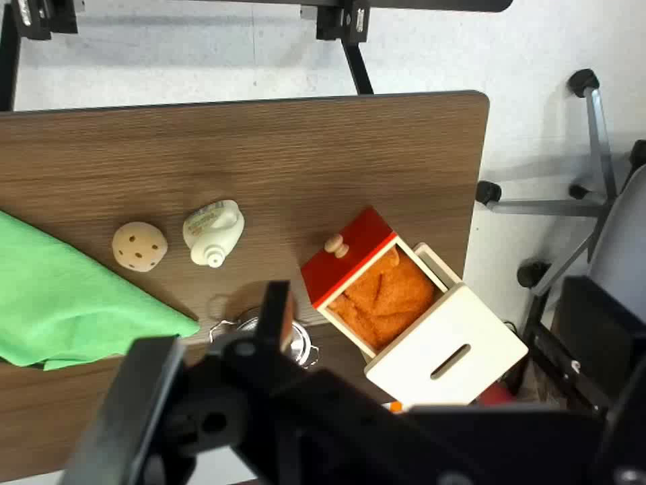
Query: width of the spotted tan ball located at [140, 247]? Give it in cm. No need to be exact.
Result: 5
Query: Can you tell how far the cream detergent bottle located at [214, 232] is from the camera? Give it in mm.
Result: 477
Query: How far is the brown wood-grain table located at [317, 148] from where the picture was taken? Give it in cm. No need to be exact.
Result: 52
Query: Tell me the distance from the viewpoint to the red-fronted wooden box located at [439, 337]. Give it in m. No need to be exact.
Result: 0.52
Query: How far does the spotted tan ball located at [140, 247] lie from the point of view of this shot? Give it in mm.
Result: 487
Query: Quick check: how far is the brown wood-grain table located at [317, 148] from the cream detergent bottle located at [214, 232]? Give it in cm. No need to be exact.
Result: 14
